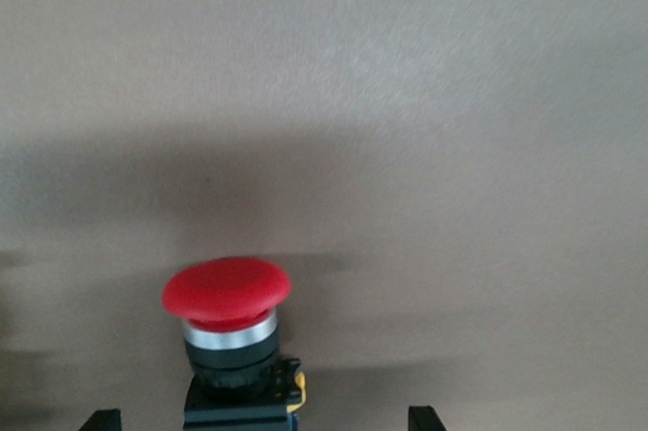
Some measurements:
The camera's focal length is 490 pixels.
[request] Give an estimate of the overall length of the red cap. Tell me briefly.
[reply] Somewhere around 4.1 cm.
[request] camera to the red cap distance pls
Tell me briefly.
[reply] That's 14.8 cm.
